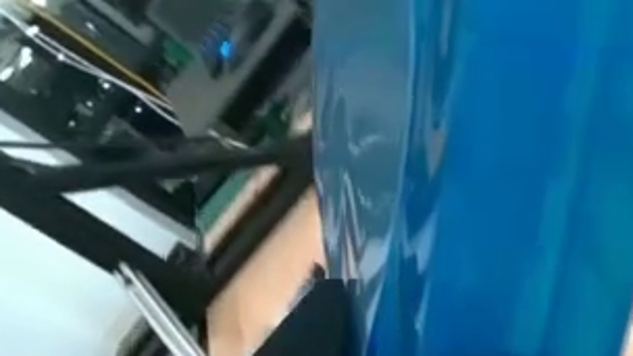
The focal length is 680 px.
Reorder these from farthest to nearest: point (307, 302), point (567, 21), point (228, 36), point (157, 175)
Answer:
point (228, 36) > point (157, 175) > point (307, 302) > point (567, 21)

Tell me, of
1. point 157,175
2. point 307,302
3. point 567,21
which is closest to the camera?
point 567,21

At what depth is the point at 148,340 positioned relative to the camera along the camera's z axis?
809 mm

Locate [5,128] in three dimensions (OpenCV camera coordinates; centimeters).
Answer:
(-165.4, -26.3, 355.9)

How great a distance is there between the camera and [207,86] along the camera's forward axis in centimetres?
123.3

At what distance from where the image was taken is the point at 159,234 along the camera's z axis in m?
3.983

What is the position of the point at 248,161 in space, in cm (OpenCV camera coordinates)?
(-7.1, -1.7, 70.5)

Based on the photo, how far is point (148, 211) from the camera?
400.1 cm

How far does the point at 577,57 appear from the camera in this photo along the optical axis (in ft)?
0.174

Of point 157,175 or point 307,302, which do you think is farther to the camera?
point 157,175

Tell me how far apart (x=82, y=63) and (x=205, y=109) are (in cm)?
278.6

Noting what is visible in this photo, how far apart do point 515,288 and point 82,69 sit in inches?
153.54

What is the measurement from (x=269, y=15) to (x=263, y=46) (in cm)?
6.8

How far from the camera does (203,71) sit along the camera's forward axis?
1341 mm

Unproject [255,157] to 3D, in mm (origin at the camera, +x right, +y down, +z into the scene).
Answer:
(-64, -21, 706)

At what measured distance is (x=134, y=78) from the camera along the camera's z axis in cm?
370.1

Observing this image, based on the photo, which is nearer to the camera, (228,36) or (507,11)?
(507,11)

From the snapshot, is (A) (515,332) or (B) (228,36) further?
(B) (228,36)

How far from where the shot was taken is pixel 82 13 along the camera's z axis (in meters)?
3.651

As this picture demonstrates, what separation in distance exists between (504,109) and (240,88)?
105.0cm

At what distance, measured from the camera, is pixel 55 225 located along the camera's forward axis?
2.278 ft

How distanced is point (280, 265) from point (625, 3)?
63.4cm

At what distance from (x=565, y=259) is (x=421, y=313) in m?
0.013
